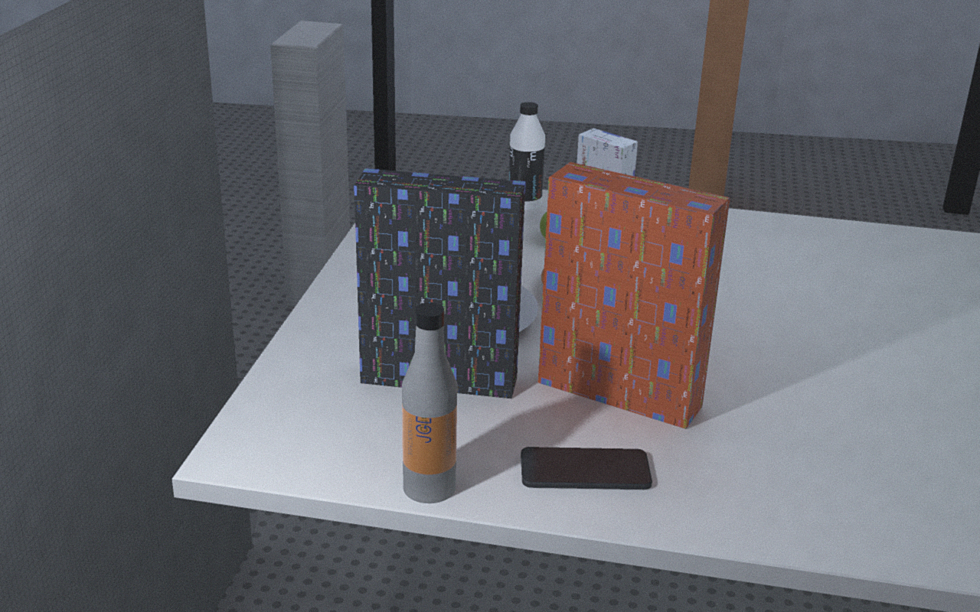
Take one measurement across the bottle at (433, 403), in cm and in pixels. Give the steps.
Physical span ≈ 5.8 cm
Edge pixels: (402, 403), (456, 403)
Span in pixels = 456 − 402 = 54 px
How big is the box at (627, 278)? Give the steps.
Physical span ≈ 29.6 cm
Edge pixels: (610, 405), (641, 177)
Span in pixels = √((641 − 610)² + (405 − 177)²) = 230 px
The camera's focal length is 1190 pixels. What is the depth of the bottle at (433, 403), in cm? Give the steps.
Distance = focal length × physical span / span in pixels = 1190 × 5.8 / 54 = 127.8 cm
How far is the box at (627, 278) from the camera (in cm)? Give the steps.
Distance = focal length × physical span / span in pixels = 1190 × 29.6 / 230 = 153.1 cm
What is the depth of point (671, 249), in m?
1.378
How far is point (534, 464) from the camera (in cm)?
138.6
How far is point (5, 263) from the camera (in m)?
1.577
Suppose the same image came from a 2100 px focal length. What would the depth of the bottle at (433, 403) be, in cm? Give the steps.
Distance = focal length × physical span / span in pixels = 2100 × 5.8 / 54 = 225.6 cm
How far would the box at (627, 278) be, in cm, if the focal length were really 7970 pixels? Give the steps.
Distance = focal length × physical span / span in pixels = 7970 × 29.6 / 230 = 1025.7 cm
